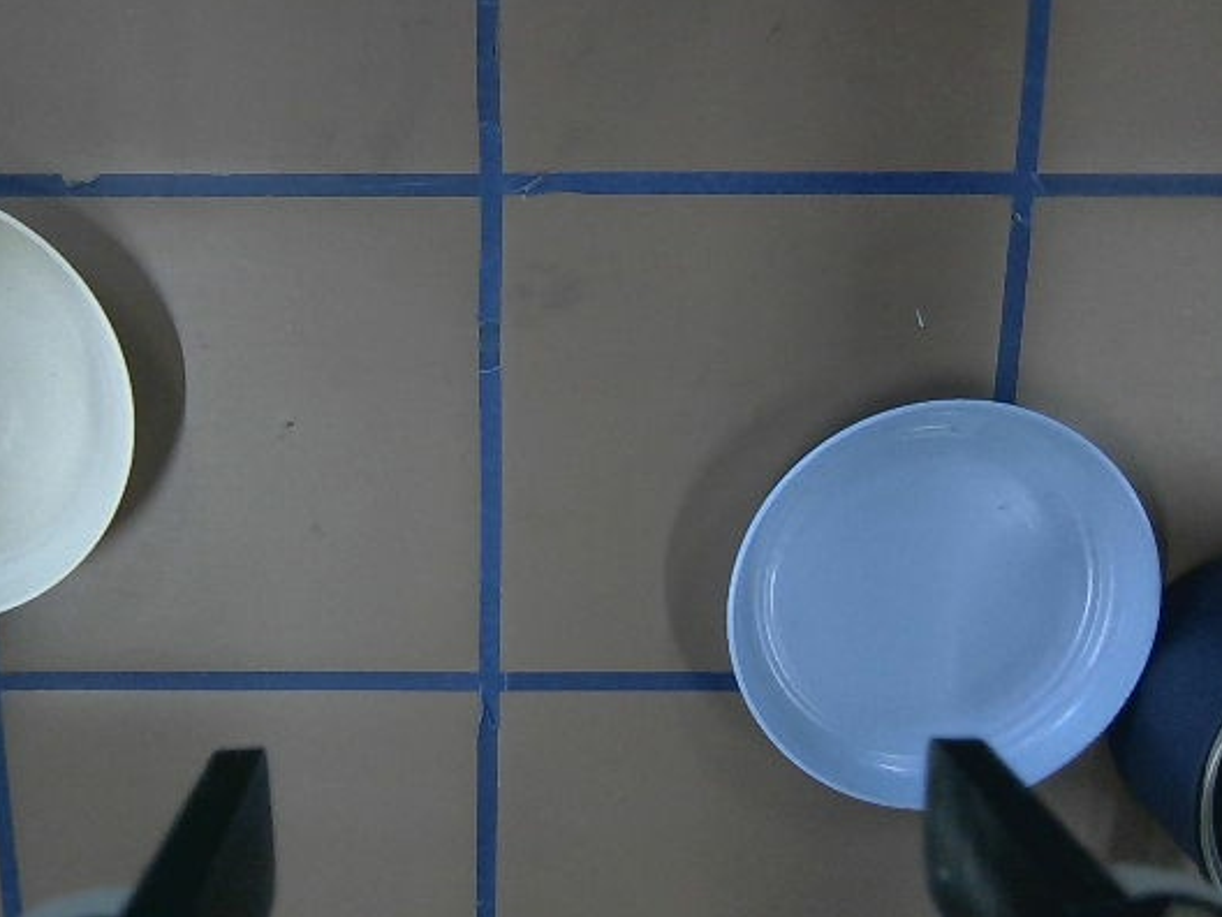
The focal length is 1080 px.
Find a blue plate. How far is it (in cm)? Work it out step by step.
Pixel: (947, 575)
Edges: (731, 646), (1156, 553)
Span in pixels = sqrt((1156 - 731)**2 + (646 - 553)**2) = 435 px
Physical span ~ 19.7 cm
Distance = focal length * physical span / span in pixels = 1080 * 19.7 / 435 = 48.9 cm
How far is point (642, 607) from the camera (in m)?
0.521
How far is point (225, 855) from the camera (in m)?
0.123
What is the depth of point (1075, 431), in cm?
50.2
